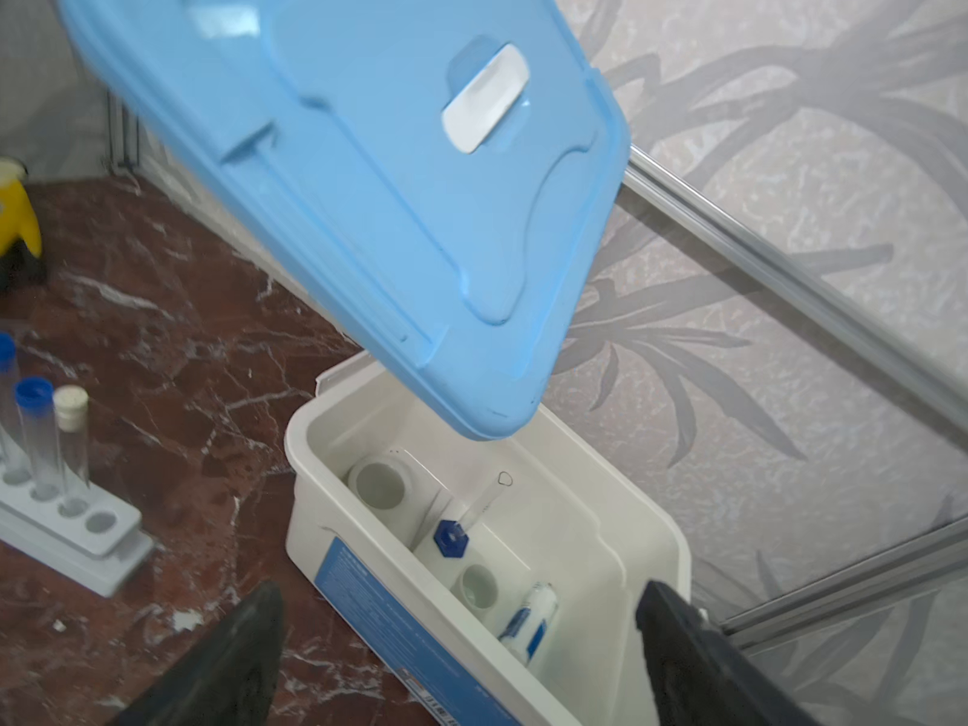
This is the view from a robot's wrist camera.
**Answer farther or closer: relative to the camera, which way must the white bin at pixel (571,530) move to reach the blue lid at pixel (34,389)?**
closer

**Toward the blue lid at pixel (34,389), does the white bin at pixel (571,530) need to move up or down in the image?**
up

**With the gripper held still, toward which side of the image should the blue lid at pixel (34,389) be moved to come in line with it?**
right

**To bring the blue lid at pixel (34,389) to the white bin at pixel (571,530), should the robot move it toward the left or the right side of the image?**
right

